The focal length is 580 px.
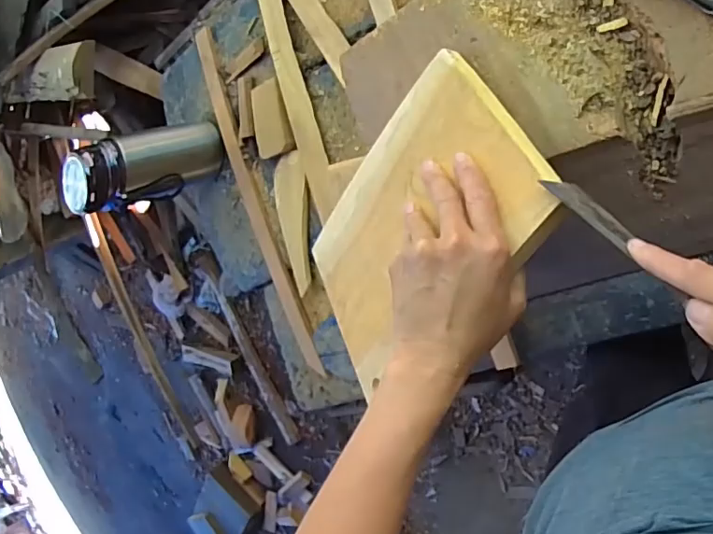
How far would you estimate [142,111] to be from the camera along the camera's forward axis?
1695 mm

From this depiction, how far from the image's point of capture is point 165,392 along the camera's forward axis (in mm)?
1583

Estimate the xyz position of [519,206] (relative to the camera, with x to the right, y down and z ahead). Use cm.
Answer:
(10.6, -4.1, 37.0)

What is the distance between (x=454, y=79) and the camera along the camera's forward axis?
422 millimetres

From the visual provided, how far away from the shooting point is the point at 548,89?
412 mm

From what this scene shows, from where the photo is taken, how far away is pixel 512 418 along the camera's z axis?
145.9cm

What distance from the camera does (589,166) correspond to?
0.43m

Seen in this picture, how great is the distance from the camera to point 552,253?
1.988ft

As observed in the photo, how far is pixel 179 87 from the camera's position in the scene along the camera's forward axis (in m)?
0.90

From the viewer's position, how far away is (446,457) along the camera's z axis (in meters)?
1.58

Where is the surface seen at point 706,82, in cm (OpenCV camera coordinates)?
(23.3, -14.3, 34.0)
